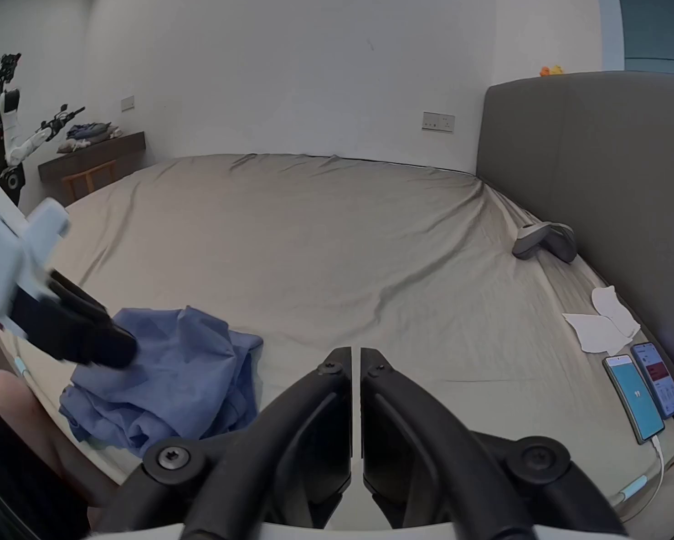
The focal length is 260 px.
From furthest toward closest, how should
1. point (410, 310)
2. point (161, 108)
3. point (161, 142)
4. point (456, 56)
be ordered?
point (161, 142), point (161, 108), point (456, 56), point (410, 310)

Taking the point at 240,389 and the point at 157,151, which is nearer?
the point at 240,389

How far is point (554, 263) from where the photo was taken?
18.04 inches

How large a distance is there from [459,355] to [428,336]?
0.049 m

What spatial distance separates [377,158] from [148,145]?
1.646 meters

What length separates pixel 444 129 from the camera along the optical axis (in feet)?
3.797

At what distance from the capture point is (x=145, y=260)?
0.459m

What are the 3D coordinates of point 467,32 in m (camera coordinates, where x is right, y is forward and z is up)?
(0.659, 0.820, 1.213)

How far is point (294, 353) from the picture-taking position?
30.6 centimetres

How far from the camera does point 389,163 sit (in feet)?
4.133

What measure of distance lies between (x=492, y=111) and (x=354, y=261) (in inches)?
43.18

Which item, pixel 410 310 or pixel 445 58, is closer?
pixel 410 310

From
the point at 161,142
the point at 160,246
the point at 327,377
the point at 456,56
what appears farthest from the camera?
the point at 161,142

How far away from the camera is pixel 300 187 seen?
2.807ft

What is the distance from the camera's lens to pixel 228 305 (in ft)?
1.218

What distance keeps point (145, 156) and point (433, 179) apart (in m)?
1.973

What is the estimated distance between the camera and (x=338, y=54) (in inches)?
40.07

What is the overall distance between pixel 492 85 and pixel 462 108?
237mm

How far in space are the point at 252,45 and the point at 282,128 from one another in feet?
1.789

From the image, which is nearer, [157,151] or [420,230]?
[420,230]

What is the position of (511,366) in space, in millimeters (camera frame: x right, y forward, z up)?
(218, 268, -131)

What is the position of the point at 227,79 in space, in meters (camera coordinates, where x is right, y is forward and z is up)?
(-0.667, 1.142, 1.078)

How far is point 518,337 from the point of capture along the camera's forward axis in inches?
11.99
